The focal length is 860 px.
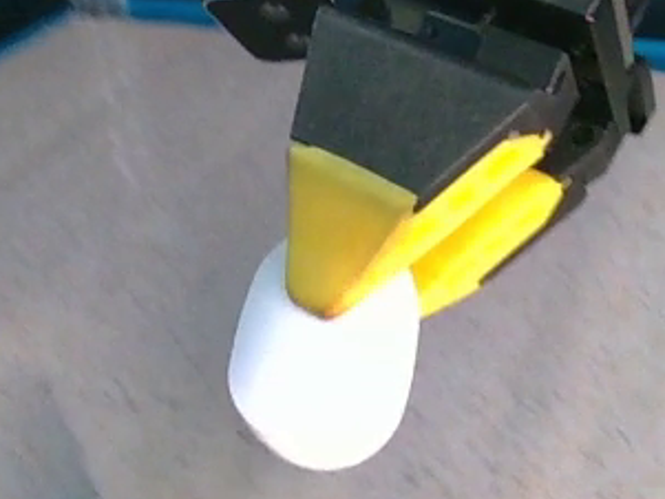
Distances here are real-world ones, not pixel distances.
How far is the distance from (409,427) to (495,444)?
0.113 ft

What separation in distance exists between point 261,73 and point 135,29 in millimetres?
159

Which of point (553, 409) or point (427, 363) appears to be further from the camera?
point (427, 363)

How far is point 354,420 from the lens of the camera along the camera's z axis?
0.19m

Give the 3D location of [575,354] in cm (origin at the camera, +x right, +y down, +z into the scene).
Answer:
(10.4, 4.5, 36.8)

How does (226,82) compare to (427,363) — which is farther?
(226,82)

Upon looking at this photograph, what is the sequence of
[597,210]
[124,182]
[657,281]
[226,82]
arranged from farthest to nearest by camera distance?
[226,82] > [124,182] > [597,210] > [657,281]

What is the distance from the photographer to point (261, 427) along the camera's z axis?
191mm

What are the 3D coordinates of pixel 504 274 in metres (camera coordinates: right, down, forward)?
(0.084, 0.012, 0.415)

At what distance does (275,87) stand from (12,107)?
0.621 ft

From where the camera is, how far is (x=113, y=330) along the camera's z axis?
1.328 feet

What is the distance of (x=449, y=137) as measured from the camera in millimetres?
181

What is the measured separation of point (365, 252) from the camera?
187 millimetres

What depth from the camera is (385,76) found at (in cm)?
19.0

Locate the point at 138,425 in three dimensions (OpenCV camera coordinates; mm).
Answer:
(-79, 71, 355)

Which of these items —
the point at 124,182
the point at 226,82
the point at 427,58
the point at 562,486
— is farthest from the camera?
the point at 226,82

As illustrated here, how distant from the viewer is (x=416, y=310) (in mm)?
213

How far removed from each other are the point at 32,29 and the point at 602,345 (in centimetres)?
61.1

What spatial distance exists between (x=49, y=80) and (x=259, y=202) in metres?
0.26

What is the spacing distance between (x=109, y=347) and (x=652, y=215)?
0.924 feet

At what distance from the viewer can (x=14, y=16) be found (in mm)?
757

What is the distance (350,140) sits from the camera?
0.19 metres

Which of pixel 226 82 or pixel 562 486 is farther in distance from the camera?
pixel 226 82
